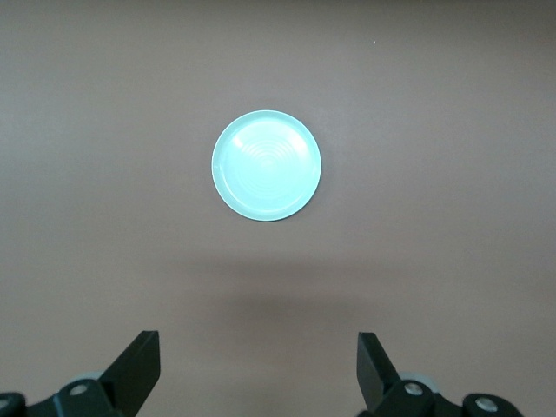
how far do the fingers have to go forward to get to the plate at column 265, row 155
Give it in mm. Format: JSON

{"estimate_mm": 423}

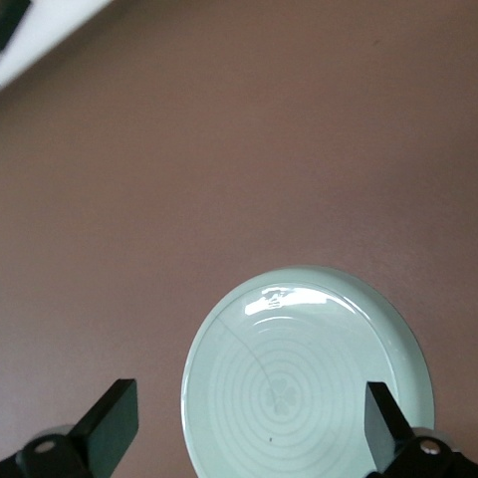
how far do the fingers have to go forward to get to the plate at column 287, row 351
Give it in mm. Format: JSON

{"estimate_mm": 86}

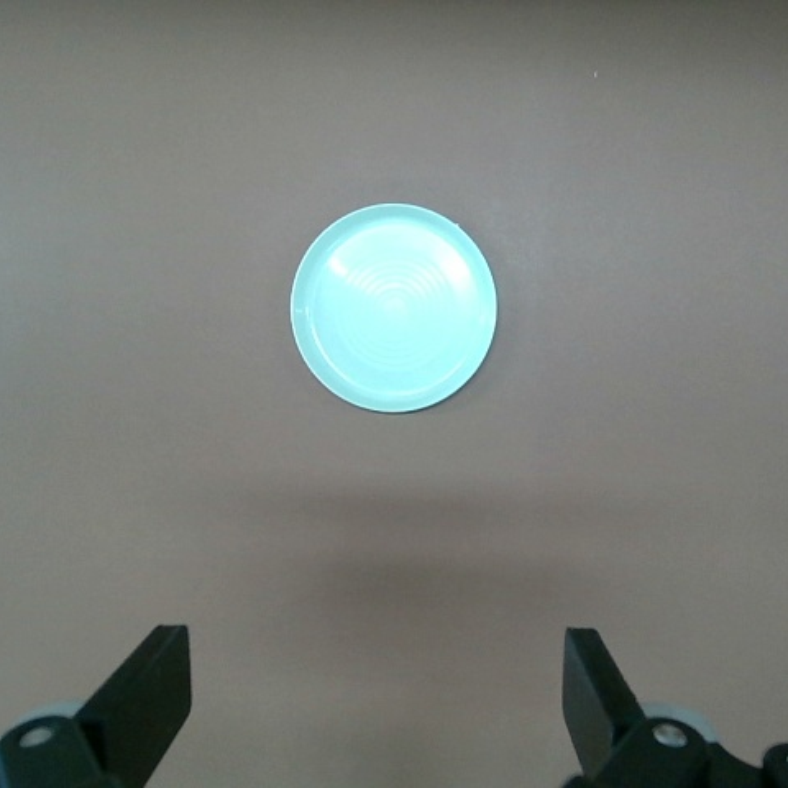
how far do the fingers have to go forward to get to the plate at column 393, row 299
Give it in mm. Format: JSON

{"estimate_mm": 426}

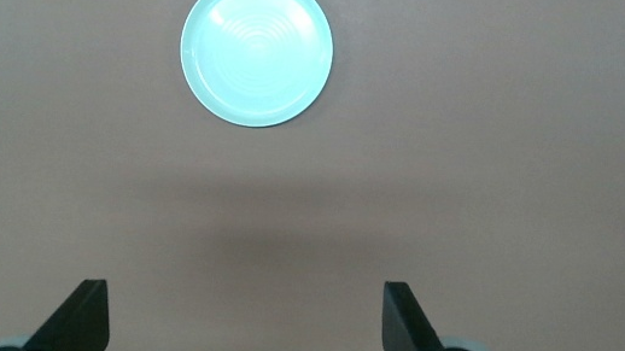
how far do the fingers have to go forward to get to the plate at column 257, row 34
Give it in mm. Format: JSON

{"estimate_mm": 423}

